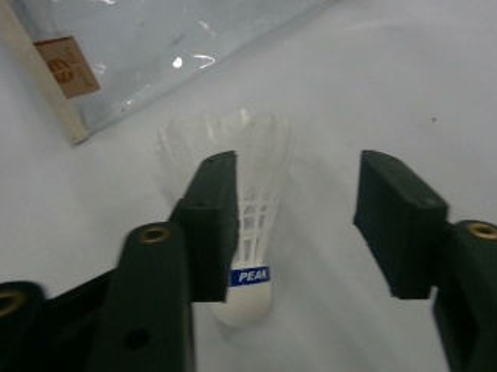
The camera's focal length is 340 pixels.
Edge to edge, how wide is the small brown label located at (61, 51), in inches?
0.7 in
